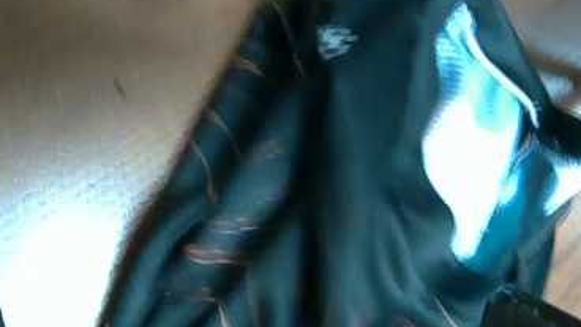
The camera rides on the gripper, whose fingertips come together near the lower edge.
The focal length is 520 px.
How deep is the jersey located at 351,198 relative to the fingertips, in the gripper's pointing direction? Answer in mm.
roughly 55 millimetres
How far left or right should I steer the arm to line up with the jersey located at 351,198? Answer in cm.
right: 3.2 centimetres
